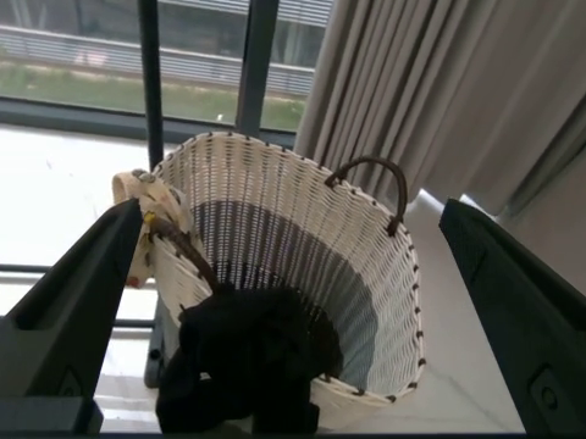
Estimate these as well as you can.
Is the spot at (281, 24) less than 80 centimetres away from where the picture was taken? no
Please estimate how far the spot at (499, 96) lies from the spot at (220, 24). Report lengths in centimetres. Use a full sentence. The estimated distance from the spot at (220, 24) to the spot at (499, 96) is 85.5 centimetres.
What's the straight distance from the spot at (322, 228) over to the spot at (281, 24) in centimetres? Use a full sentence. In the real scene, the spot at (322, 228) and the spot at (281, 24) are separated by 73.6 centimetres, point to point.
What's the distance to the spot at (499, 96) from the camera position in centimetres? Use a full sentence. The scene depth at the spot at (499, 96) is 119.8 centimetres.
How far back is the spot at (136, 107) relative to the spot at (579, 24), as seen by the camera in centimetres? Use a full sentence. Along the optical axis, the spot at (136, 107) lies beyond the spot at (579, 24) by 23.5 centimetres.
